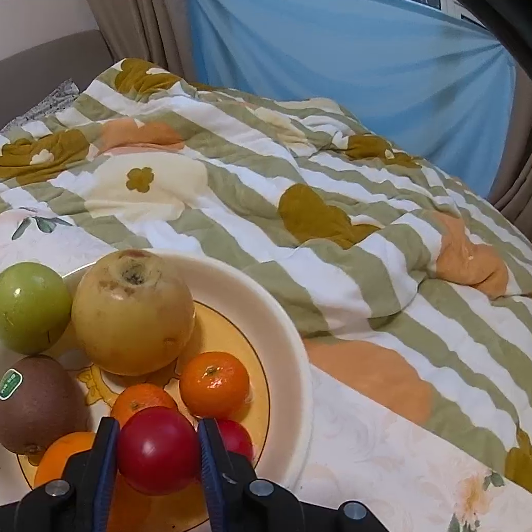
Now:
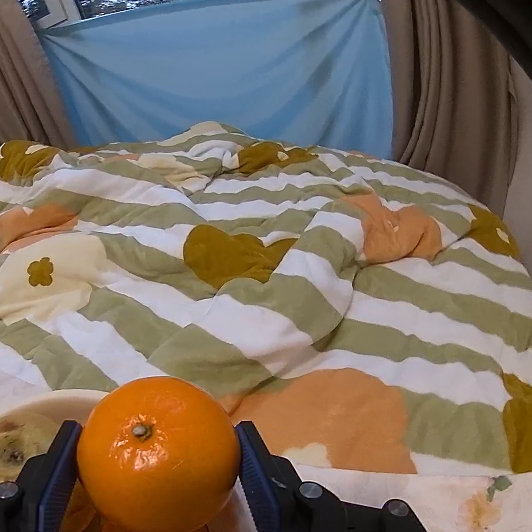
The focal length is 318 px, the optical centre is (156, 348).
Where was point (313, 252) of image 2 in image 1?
[394, 243]
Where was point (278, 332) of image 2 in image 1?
[346, 293]
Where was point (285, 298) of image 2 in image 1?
[360, 268]
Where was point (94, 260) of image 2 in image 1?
[194, 182]
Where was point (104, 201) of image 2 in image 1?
[215, 137]
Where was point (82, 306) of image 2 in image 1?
[172, 219]
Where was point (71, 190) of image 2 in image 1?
[186, 117]
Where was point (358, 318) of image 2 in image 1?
[414, 317]
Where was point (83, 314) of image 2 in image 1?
[172, 226]
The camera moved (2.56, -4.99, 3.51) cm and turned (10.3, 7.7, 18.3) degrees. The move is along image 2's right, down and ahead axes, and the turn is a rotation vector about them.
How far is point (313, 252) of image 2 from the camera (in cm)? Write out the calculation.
Match in image 1: (394, 243)
Lens distortion: too large to triangulate
Depth ≈ 41.8 cm
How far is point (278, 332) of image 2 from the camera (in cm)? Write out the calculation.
Match in image 1: (346, 293)
Lens distortion: too large to triangulate
Depth ≈ 35.1 cm
